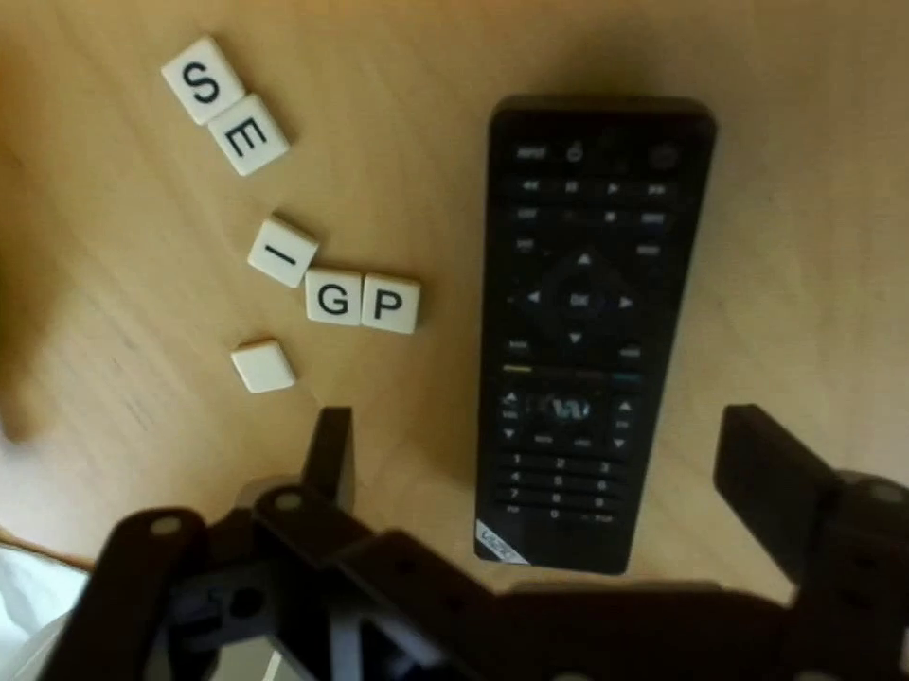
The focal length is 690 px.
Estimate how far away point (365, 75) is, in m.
0.195
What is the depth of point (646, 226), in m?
0.173
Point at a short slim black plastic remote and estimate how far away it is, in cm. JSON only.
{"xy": [597, 159], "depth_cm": 16.7}
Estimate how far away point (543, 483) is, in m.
0.223
